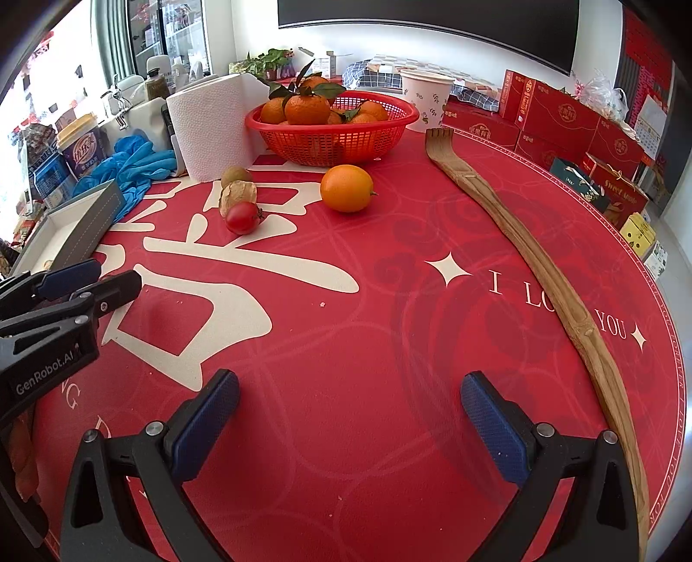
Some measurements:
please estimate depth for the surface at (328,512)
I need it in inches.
approximately 3.2 inches

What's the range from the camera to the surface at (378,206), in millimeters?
approximately 189 millimeters

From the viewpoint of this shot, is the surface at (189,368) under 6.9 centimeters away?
no

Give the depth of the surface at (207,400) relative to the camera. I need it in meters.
approximately 0.082 meters

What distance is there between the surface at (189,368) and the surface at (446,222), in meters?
approximately 0.189 meters

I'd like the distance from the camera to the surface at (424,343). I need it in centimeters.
approximately 12.5 centimeters

